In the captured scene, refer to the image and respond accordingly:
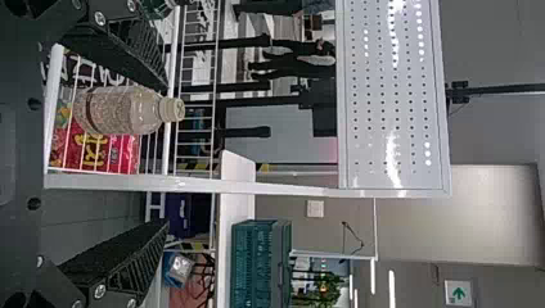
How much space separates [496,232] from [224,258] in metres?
1.877

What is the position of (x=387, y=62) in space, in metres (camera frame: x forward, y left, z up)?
(0.518, -0.206, 0.169)

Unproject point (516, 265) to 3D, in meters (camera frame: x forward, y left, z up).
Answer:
(1.885, -1.629, -0.765)

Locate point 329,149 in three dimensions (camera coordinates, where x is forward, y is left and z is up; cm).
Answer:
(222.4, -42.1, 2.6)

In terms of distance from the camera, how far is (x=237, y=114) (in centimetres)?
239.9

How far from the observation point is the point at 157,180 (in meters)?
0.268

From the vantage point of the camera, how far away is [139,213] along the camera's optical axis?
1.678m

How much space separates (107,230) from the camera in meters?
1.429

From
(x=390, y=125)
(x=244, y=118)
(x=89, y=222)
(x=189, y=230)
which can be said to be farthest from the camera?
(x=244, y=118)

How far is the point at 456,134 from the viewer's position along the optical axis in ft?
8.509

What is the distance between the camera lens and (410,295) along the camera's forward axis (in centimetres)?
293.5

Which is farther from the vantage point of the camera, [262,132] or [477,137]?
[477,137]

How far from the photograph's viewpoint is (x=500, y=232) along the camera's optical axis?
1908mm

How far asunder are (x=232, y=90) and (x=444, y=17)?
244.7 centimetres

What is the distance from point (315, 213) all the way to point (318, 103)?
96.9 cm

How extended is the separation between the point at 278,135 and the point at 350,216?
847 millimetres

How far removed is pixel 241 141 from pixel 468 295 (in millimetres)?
2686

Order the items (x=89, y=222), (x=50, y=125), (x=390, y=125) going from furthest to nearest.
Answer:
(x=89, y=222), (x=390, y=125), (x=50, y=125)

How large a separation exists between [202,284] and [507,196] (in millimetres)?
2588

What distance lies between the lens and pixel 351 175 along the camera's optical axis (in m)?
0.471

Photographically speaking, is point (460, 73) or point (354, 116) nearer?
point (354, 116)

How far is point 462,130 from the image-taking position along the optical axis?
2.584 m
